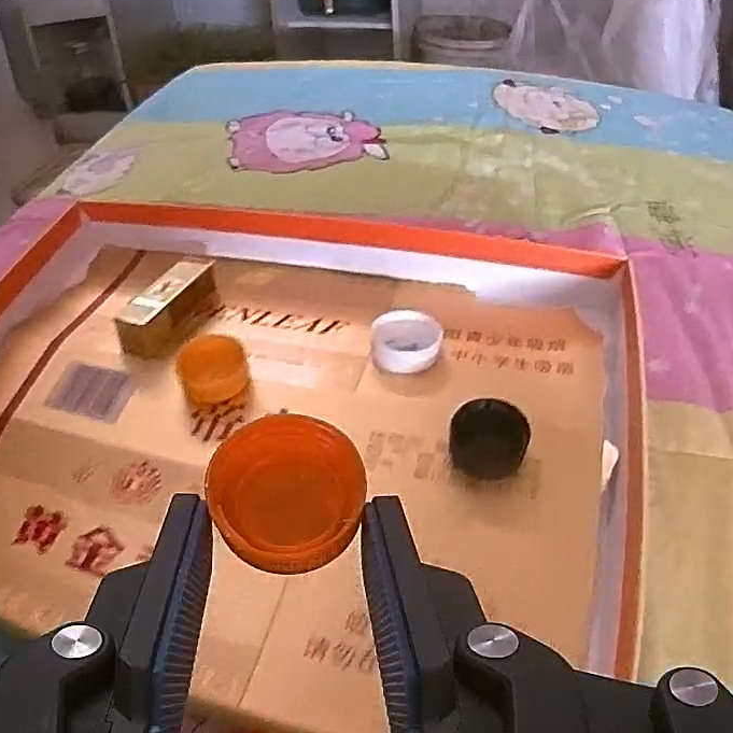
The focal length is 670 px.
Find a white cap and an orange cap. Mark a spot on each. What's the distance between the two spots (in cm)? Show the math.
White cap: at (404, 340), depth ≈ 28.3 cm
Orange cap: at (289, 491), depth ≈ 12.4 cm
Difference in the image plane ≈ 5.6 cm
Depth difference = 28.3 - 12.4 = 15.9 cm
Straight-line distance = √(difference in the image plane² + depth difference²) = √(5.6² + 15.9²) = 16.9 cm
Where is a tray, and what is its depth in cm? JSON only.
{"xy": [358, 236], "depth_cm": 32.3}
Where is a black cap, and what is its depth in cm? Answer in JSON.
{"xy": [488, 437], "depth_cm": 23.4}
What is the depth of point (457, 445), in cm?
23.3
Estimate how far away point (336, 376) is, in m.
0.280
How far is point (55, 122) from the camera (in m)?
2.085
